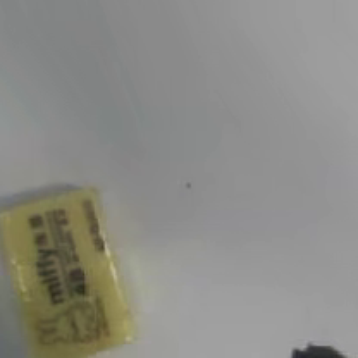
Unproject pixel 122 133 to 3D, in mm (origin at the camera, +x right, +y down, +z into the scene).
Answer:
(-12, -10, 184)

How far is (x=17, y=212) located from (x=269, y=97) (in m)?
0.06

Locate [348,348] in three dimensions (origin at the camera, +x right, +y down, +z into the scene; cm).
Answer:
(3.6, 3.7, 18.8)

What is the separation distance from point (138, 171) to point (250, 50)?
1.47 inches

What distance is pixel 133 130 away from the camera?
0.18 meters

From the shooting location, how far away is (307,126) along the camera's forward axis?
0.630 ft

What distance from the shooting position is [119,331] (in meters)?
0.17

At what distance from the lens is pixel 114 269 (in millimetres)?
169

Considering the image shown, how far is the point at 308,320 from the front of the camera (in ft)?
0.61

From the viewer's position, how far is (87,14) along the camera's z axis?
186 millimetres

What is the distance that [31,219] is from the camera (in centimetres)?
16.7

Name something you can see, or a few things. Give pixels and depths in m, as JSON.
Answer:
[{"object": "eraser", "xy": [55, 277], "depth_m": 0.167}]

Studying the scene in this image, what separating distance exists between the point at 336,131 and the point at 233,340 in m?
0.05

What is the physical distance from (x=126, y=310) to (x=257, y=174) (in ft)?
0.14

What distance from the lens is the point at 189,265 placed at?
0.18 m
